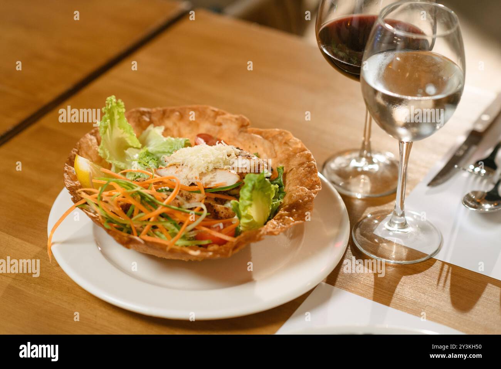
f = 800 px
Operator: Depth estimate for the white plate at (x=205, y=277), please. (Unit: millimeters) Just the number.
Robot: 654
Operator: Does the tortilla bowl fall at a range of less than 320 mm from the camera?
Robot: no
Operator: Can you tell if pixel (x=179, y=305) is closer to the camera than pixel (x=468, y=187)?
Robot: yes
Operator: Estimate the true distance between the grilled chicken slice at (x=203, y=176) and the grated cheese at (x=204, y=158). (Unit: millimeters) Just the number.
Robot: 16
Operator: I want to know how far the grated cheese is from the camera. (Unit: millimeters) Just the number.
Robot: 701
